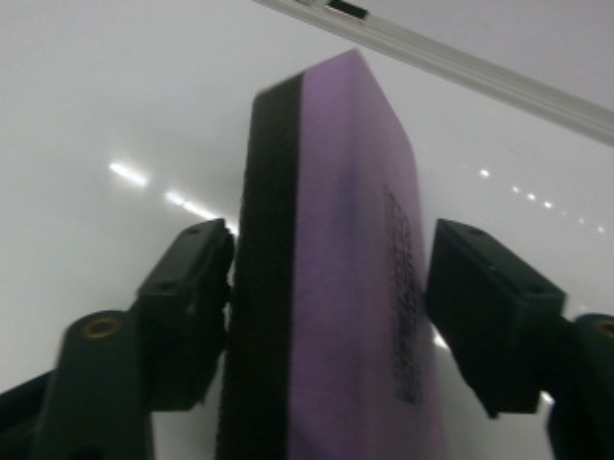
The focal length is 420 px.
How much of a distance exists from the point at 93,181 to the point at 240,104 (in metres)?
0.060

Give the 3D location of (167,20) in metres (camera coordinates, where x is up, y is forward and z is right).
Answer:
(0.089, 0.173, -0.059)

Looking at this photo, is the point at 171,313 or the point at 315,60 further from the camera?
the point at 315,60

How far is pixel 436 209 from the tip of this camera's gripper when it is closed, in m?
0.055

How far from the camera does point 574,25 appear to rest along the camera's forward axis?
215 millimetres

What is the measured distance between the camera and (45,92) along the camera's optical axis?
150 mm

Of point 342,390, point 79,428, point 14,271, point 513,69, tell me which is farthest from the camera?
point 513,69

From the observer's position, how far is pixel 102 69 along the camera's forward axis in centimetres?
15.8

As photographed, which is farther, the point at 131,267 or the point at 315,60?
the point at 315,60

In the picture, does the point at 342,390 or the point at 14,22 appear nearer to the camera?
the point at 342,390

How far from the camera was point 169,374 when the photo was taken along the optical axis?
7.1 centimetres

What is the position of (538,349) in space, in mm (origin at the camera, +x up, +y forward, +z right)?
(-20, 71, 38)

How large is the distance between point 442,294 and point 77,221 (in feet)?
0.362

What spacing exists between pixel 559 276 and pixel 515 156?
1.90 inches

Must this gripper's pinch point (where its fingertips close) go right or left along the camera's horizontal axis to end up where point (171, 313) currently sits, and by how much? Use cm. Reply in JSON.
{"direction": "left", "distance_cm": 2.6}

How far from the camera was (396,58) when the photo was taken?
0.177m

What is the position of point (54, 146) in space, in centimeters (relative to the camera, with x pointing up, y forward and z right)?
(2.9, 14.0, -8.8)

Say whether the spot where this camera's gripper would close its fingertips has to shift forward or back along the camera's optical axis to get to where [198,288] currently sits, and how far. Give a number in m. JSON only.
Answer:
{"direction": "back", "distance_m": 0.040}

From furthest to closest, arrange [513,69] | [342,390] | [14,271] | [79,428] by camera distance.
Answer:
[513,69] → [14,271] → [342,390] → [79,428]

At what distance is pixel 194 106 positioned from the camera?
154 mm

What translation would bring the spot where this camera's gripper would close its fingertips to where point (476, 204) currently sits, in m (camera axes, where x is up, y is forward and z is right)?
(0.016, 0.038, 0.057)

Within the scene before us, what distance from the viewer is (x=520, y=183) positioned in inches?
6.17

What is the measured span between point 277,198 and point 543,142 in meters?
0.125

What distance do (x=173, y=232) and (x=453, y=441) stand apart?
0.335 ft

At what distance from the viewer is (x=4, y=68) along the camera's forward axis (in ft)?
0.502

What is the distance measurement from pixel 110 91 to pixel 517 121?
15.9 cm

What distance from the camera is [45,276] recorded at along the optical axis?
0.121m
